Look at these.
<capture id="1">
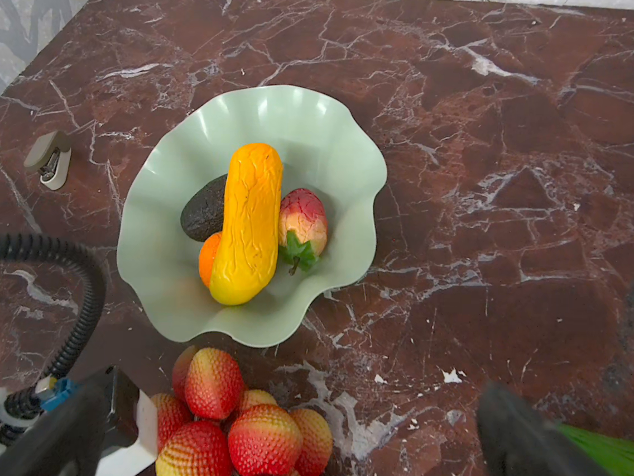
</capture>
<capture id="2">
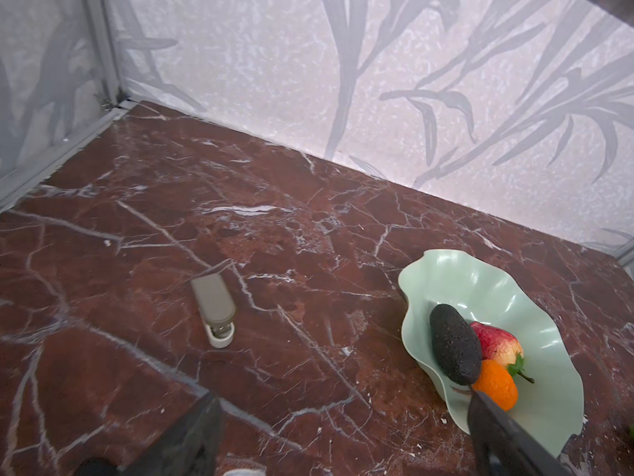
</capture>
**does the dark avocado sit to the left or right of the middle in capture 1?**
left

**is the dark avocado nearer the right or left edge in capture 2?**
right

